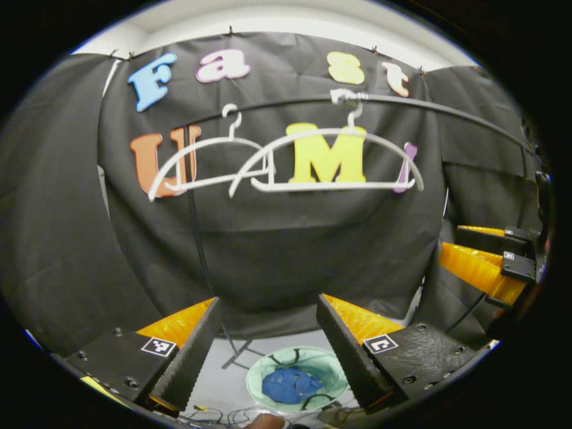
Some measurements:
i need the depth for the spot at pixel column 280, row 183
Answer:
73.0 centimeters.
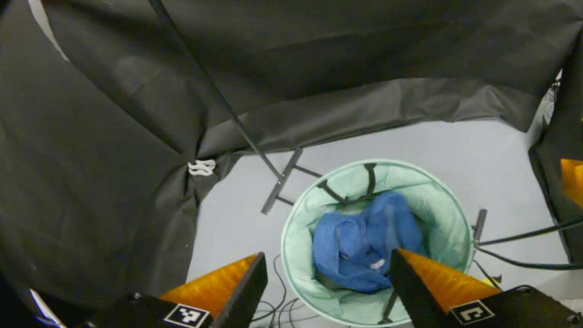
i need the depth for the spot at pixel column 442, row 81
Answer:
59.8 centimeters.
